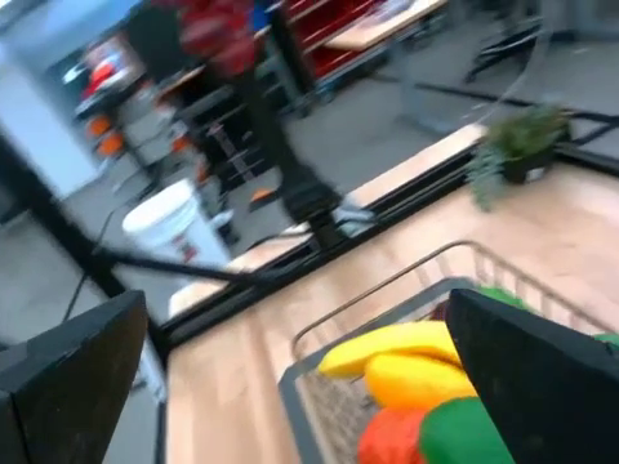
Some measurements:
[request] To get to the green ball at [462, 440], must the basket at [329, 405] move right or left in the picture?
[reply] right
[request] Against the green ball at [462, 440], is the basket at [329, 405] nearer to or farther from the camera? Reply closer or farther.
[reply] farther
